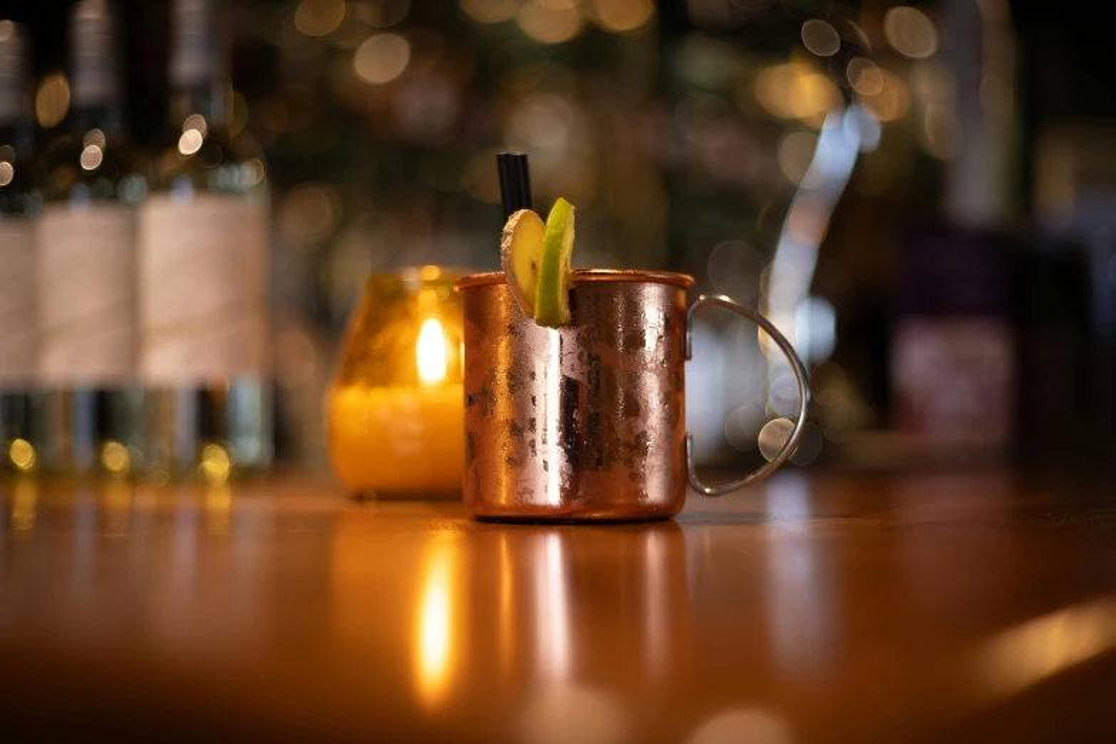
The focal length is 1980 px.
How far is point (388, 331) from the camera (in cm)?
89.8
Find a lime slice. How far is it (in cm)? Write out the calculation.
Pixel: (555, 268)
Opposite edges: (549, 325), (562, 198)
Span in the image = √((562 - 549)² + (325 - 198)²) = 128 px
Real span ≈ 4.7 cm
Distance = focal length · real span / span in the image = 1980 · 4.7 / 128 = 72.7 cm
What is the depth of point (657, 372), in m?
0.757
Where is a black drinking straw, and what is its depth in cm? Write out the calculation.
Pixel: (513, 183)
Opposite edges: (510, 153), (516, 211)
Span in the image = √((516 - 510)² + (211 - 153)²) = 58 px
Real span ≈ 2.4 cm
Distance = focal length · real span / span in the image = 1980 · 2.4 / 58 = 81.9 cm
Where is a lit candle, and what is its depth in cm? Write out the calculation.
Pixel: (402, 428)
Opposite edges: (357, 492), (451, 349)
Span in the image = √((451 - 357)² + (492 - 349)²) = 171 px
Real span ≈ 7.7 cm
Distance = focal length · real span / span in the image = 1980 · 7.7 / 171 = 89.2 cm
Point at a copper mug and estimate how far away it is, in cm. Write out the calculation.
Pixel: (589, 401)
Opposite edges: (466, 424), (800, 361)
Span in the image = √((800 - 466)² + (424 - 361)²) = 340 px
Real span ≈ 12.8 cm
Distance = focal length · real span / span in the image = 1980 · 12.8 / 340 = 74.5 cm
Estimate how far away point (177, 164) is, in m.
1.072
